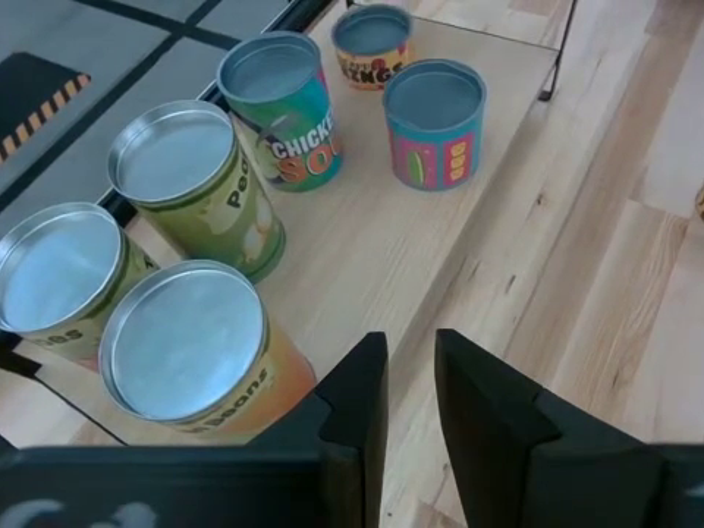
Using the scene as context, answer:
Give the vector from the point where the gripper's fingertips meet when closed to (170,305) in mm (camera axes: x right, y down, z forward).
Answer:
(-90, -2, 93)

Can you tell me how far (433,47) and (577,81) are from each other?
0.136 metres

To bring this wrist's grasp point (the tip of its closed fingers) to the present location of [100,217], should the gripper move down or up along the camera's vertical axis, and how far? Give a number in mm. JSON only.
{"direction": "up", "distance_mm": 43}

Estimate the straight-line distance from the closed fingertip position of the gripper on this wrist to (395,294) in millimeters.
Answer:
185

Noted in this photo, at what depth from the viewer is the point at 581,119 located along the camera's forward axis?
399 millimetres

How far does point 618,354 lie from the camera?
0.299 m

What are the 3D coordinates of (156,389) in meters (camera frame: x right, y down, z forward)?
(-0.074, 0.048, 0.182)

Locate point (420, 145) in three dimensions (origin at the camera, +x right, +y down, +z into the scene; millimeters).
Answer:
(42, -73, 292)

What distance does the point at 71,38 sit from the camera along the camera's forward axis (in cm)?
220.9

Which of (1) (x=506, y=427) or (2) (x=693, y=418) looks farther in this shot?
(2) (x=693, y=418)

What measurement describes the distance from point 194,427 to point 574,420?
0.518ft

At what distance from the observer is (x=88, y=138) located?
184.6 cm

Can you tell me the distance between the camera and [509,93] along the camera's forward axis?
36.3 centimetres

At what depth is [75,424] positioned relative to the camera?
1.087 feet

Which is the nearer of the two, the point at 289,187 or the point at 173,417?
the point at 173,417

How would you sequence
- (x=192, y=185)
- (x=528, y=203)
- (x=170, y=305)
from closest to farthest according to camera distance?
1. (x=170, y=305)
2. (x=192, y=185)
3. (x=528, y=203)

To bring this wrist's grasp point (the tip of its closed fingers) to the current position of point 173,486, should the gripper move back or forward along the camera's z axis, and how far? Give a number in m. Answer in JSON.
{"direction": "back", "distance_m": 0.073}

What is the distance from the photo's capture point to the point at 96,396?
291 millimetres

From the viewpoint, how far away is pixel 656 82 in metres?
0.408

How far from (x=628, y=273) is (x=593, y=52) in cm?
23.6

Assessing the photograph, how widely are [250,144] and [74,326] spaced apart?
16.0 centimetres

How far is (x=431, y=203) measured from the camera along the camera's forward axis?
1.061ft

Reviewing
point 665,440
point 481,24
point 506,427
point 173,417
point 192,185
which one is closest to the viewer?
point 506,427

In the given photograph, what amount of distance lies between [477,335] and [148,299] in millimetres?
209

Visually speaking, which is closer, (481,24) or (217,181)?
(217,181)

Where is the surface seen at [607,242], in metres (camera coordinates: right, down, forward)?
(0.186, -0.015, 0.339)

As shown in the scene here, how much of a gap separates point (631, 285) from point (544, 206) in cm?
8.5
